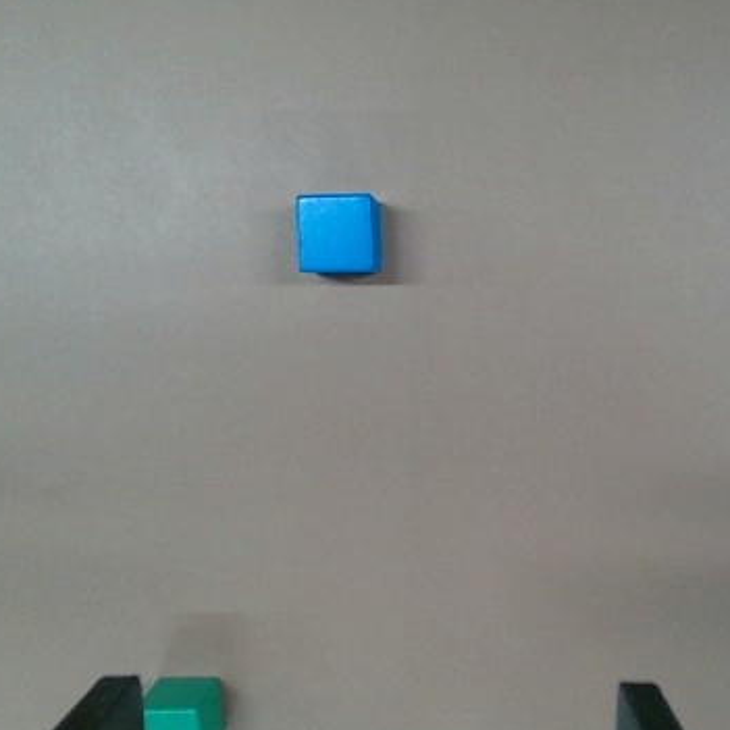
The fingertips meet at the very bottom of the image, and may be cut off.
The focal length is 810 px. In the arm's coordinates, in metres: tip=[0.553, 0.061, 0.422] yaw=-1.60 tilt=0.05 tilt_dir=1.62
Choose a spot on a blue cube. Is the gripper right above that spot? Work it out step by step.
Blue cube: at (340, 236)
Going straight down, the gripper lands at: (453, 420)
Error right in the picture ~ -0.071 m
Error up in the picture ~ 0.128 m
Picture right, in the arm's axes = (cos(yaw), sin(yaw)) = (cos(-1.60), sin(-1.60)) = (-0.029, -1.000)
Picture up, in the arm's axes = (-sin(yaw), cos(yaw)) = (1.000, -0.029)
Move = error right * picture right + error up * picture up = -0.071 * (-0.029, -1.000) + 0.128 * (1.000, -0.029) = (0.130, 0.067) m
Goal = tip + move = (0.553, 0.061) + (0.130, 0.067) = (0.683, 0.128) m
Length of the move = sqrt(0.130**2 + 0.067**2) = 0.146 m
Lined up (within 0.02 m)? 0.146 >= 0.02, so no
